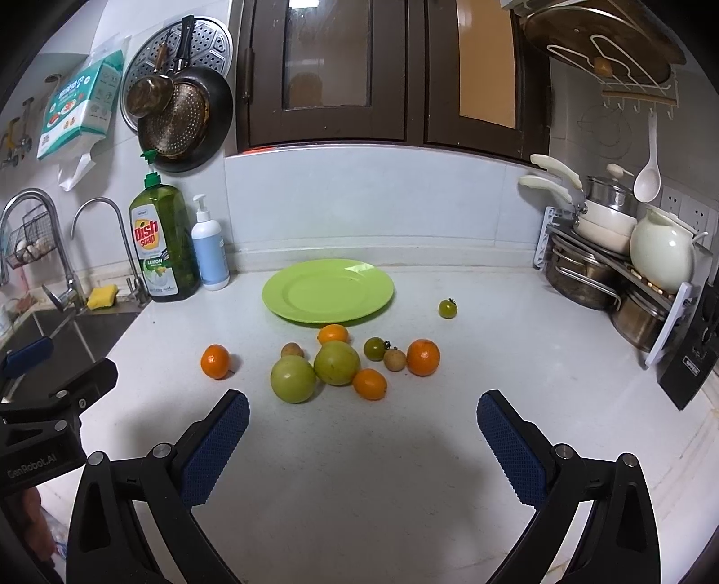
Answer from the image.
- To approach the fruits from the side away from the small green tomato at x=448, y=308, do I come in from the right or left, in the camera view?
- Left.
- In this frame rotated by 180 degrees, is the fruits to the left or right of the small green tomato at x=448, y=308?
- Right.
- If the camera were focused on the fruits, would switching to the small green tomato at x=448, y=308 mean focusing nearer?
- No.
